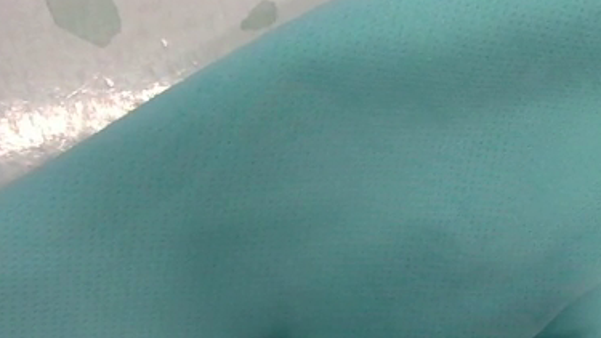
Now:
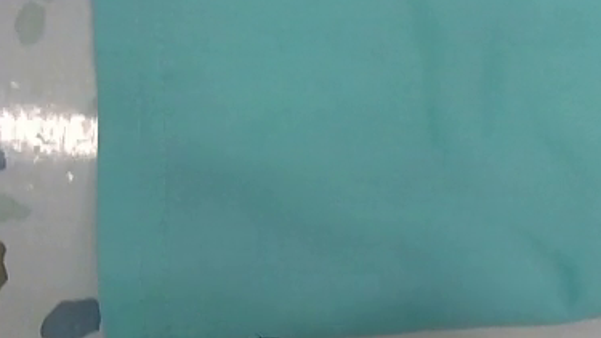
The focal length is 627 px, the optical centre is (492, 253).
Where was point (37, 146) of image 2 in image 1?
out of view
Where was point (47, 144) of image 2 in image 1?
out of view
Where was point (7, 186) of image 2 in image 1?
out of view
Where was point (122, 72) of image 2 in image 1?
out of view
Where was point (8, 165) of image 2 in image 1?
out of view
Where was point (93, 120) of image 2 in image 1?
out of view
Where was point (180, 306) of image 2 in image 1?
out of view
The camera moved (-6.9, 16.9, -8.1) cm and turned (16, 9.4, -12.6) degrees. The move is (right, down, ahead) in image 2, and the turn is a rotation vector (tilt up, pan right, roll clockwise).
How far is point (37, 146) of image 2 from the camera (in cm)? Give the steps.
In image 1: out of view, so can't triangulate
Depth ≈ 16.9 cm
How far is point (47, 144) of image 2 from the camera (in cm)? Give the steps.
In image 1: out of view, so can't triangulate
Depth ≈ 17.0 cm
